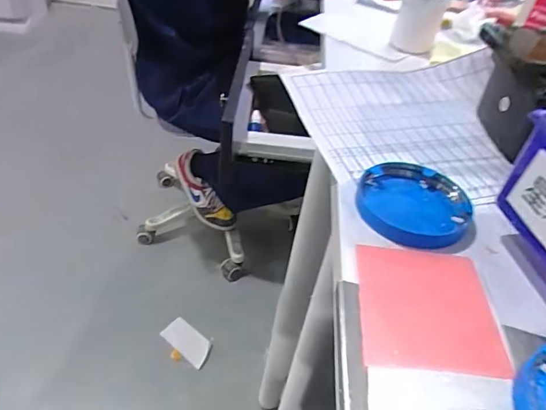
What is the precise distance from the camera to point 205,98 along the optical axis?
992 millimetres

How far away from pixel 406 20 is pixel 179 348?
92.1 centimetres

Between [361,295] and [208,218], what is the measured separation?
1087 millimetres

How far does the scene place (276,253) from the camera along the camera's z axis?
1.442 meters

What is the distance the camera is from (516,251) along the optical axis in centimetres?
32.0

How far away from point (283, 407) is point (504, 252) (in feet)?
1.242

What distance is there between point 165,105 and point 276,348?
0.626 metres

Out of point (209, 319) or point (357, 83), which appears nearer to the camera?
point (357, 83)

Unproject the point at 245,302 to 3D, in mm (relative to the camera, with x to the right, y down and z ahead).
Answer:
(-83, 291, 1314)

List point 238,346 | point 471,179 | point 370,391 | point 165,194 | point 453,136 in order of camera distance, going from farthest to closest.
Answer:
point 165,194, point 238,346, point 453,136, point 471,179, point 370,391

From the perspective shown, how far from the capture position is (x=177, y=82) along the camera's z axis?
3.372 feet

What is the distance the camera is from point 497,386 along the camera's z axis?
0.744 feet

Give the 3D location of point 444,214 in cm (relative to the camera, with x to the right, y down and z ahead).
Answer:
(12.5, 0.7, 33.3)

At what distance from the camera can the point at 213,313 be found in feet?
4.475

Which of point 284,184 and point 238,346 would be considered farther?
point 238,346

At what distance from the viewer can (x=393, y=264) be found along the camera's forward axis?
0.944 feet

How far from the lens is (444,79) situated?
1.643 ft

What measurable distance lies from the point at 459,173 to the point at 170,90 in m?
0.816

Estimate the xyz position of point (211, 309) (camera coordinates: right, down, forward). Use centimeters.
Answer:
(-19.5, 32.7, 137.0)

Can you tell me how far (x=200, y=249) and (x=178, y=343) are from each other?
0.349 meters

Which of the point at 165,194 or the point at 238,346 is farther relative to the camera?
the point at 165,194

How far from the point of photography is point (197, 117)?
1027mm

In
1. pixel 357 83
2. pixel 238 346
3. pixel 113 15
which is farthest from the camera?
pixel 113 15
